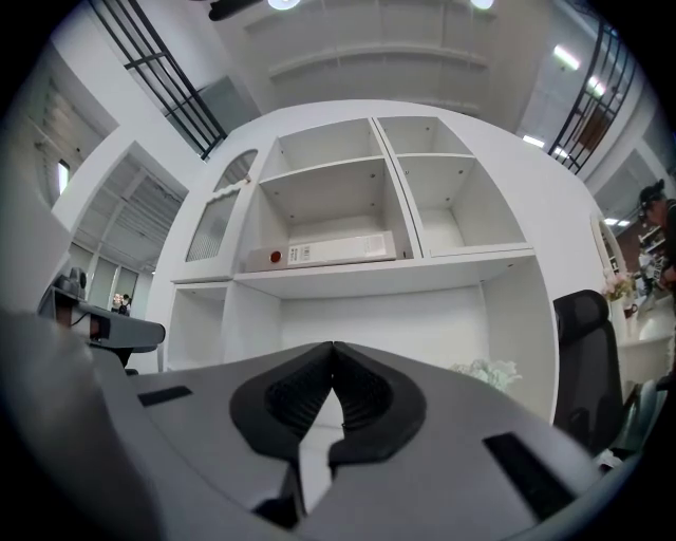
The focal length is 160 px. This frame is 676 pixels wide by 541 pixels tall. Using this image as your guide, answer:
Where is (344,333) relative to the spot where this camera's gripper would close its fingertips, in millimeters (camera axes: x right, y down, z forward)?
(31, 154, 382)

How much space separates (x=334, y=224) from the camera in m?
0.642

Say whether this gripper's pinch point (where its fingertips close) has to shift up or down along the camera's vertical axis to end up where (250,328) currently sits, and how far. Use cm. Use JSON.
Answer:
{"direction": "down", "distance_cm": 10.6}

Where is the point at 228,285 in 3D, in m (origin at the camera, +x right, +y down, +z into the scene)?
(-0.260, 0.042, 0.339)

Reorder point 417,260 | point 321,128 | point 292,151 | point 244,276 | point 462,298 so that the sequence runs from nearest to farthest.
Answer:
point 417,260, point 244,276, point 462,298, point 321,128, point 292,151

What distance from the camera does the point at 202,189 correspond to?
3.263ft

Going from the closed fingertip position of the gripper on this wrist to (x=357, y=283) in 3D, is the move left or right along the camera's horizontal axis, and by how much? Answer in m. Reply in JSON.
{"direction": "right", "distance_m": 0.054}

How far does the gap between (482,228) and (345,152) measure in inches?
25.70

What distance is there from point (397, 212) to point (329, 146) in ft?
1.772

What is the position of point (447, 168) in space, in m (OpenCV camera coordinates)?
(0.344, -0.313, 0.394)

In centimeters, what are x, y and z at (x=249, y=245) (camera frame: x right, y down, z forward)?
(-24.5, -6.4, 41.3)

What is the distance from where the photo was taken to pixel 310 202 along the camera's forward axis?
0.556 m

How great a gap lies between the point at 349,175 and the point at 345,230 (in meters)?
0.217

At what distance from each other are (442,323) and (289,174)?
0.665 meters

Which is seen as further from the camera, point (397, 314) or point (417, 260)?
point (397, 314)

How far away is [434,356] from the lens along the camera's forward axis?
0.409m

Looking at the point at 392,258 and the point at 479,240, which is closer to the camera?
the point at 392,258

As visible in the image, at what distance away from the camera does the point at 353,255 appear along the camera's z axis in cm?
29.5

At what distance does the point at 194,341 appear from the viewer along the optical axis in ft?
1.378

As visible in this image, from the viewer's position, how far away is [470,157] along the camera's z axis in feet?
1.123

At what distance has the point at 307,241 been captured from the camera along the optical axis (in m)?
0.639

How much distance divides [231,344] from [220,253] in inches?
9.05

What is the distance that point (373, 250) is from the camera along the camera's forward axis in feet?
0.950

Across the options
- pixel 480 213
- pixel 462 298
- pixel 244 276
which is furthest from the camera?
pixel 462 298

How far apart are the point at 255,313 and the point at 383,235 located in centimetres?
38.7

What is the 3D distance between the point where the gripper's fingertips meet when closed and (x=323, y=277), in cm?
22.3

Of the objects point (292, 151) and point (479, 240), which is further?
point (292, 151)
